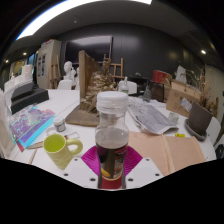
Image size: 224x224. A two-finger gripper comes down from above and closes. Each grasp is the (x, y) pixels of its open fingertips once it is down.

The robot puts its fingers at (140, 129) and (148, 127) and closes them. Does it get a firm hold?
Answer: Yes

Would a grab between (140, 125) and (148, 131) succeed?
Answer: No

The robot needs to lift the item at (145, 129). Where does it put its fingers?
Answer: [[142, 131], [148, 127]]

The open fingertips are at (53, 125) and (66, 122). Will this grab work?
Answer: Yes

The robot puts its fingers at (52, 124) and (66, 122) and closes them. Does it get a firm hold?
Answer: Yes

